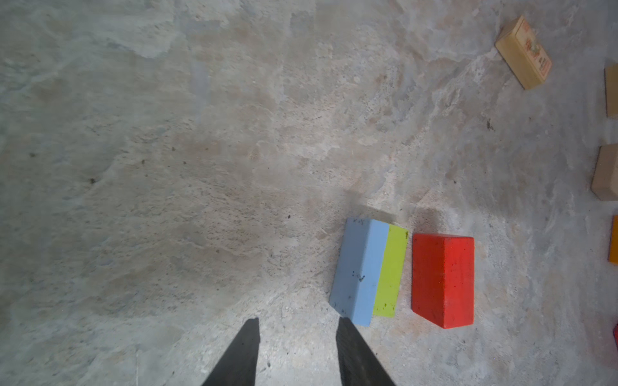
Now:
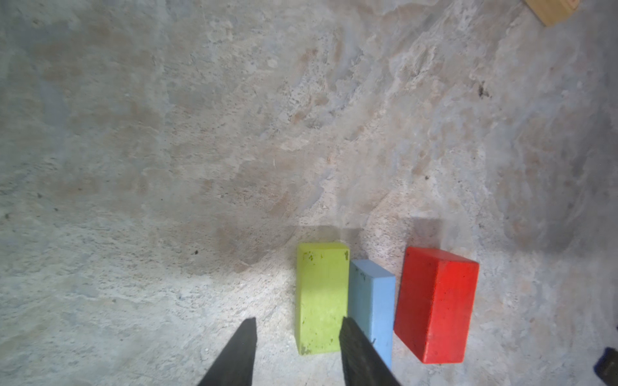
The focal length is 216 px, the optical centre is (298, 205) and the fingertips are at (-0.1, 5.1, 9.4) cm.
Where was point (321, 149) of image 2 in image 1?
[385, 148]
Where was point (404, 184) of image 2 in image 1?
[440, 184]
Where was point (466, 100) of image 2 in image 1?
[479, 129]
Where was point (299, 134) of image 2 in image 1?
[371, 134]
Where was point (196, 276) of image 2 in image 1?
[286, 237]
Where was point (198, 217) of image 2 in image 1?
[294, 187]
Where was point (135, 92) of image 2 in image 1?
[260, 81]
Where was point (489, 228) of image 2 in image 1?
[496, 228]
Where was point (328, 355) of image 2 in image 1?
[382, 323]
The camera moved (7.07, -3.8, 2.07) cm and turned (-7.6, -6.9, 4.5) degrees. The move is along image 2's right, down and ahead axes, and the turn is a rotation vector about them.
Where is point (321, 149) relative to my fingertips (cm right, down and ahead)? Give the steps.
Same point in image 1: (385, 148)
Lens distortion: small
Corrected for the turn = (385, 148) rotated by (7.6, 6.9, -4.5) degrees = (416, 103)
Disparity in x = 416 − 321 = 95 px
Pixels from centre = 416 − 298 = 118 px
Depth = (focal length × move right − pixels from centre × move ahead) / disparity = (216 × 7.07 − 118 × 2.07) / 95 = (1527.12 − 244.26) / 95 = 1282.86 / 95 = 13.5 cm
Right of the camera ≈ 1.5 cm
Down from the camera ≈ -3.3 cm
From the fingertips = (right, down, depth) − fingertips = (1.5, -3.3, 13.5) − (-0.1, 5.1, 9.4) = (1.6, -8.4, 4.1) cm
Would the fingertips close on that exact spot? no
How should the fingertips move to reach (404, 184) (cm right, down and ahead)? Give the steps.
Same point in image 1: (440, 184)
Lens distortion: small
Corrected for the turn = (440, 184) rotated by (7.6, 6.9, -4.5) degrees = (482, 137)
Disparity in x = 482 − 404 = 78 px
Pixels from centre = 482 − 298 = 184 px
Depth = (focal length × move right − pixels from centre × move ahead) / disparity = (216 × 7.07 − 184 × 2.07) / 78 = (1527.12 − 380.88) / 78 = 1146.24 / 78 = 14.7 cm
Right of the camera = (x − centre x) × depth / focal length = (404 − 298) × 14.7 / 216 = 7.2 cm
Down from the camera = (y − centre y) × depth / focal length = (184 − 205) × 14.7 / 216 = -1.4 cm
From the fingertips = (right, down, depth) − fingertips = (7.2, -1.4, 14.7) − (-0.1, 5.1, 9.4) = (7.3, -6.5, 5.3) cm
Would the fingertips close on that exact spot? no
